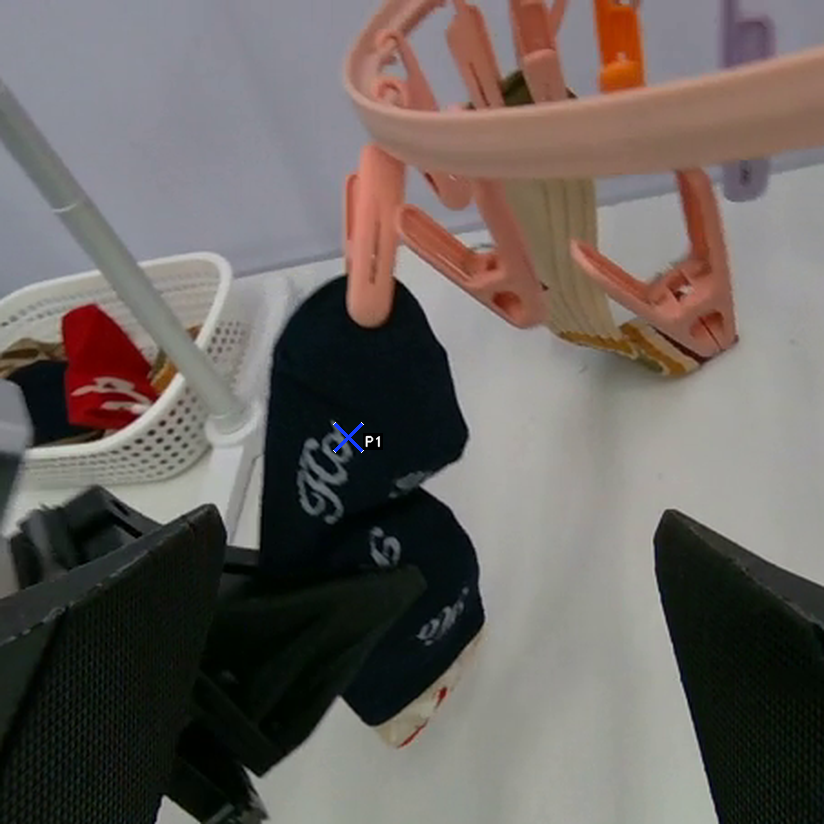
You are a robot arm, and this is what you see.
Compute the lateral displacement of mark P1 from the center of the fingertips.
For mark P1: 3.2cm left.
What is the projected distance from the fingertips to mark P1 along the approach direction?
Roughly 7.1cm.
